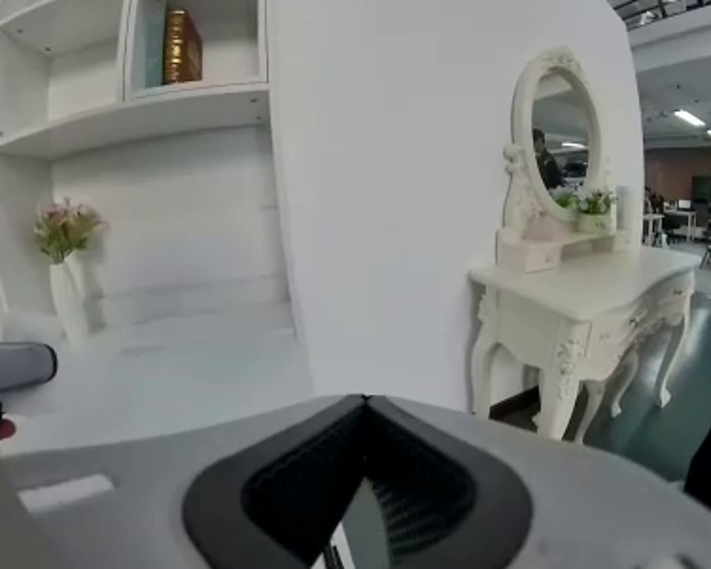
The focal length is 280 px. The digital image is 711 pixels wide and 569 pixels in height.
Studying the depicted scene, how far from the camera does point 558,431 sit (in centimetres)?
65.1

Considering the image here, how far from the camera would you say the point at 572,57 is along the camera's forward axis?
774mm

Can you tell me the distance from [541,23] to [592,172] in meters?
0.70

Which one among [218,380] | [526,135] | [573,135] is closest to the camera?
[218,380]

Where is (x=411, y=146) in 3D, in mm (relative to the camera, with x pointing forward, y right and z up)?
(790, 166, 415)

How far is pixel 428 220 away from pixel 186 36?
0.82m

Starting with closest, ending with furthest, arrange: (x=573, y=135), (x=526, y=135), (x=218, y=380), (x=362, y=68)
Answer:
(x=218, y=380)
(x=362, y=68)
(x=526, y=135)
(x=573, y=135)

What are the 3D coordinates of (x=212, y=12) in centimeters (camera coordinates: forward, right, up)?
(51.2, -38.5, 68.7)

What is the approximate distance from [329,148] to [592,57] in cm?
138.2

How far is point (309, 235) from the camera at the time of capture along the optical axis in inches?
31.13

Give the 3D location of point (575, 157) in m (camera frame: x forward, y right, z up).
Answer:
(0.989, 0.976, 0.548)

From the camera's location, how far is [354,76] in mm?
692

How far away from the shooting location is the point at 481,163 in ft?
2.83

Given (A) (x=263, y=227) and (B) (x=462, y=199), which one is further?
(B) (x=462, y=199)

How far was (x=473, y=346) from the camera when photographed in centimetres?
105.2

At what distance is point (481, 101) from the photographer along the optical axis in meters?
0.80

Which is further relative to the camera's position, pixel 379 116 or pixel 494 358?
pixel 494 358

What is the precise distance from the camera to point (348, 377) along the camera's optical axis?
0.94 m

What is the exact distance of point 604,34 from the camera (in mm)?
840

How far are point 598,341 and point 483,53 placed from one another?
98.8 centimetres

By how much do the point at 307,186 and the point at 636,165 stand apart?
1.69 m

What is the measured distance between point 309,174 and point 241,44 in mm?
419

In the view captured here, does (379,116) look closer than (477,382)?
Yes
